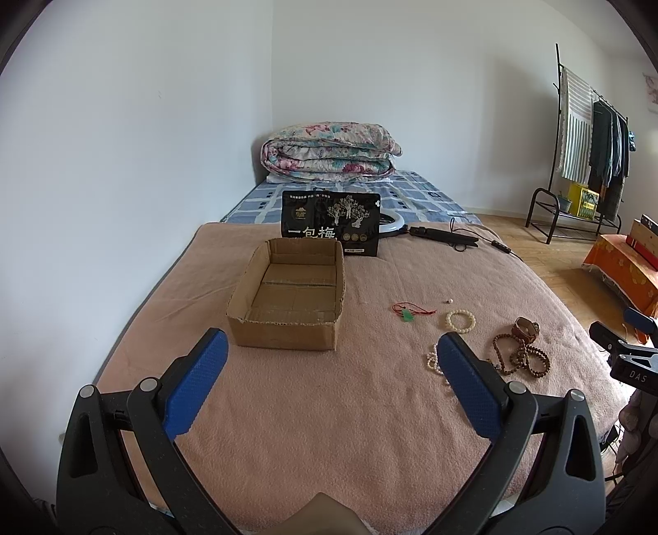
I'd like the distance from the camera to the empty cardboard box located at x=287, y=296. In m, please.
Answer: around 0.469 m
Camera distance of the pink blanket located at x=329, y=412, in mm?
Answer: around 277 mm
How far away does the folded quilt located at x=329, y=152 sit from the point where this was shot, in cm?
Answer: around 123.7 cm
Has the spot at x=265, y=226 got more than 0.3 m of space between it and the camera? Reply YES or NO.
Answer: YES
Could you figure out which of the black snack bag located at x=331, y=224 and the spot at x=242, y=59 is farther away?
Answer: the spot at x=242, y=59
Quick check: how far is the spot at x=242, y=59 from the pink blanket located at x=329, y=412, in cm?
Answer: around 132.2 cm
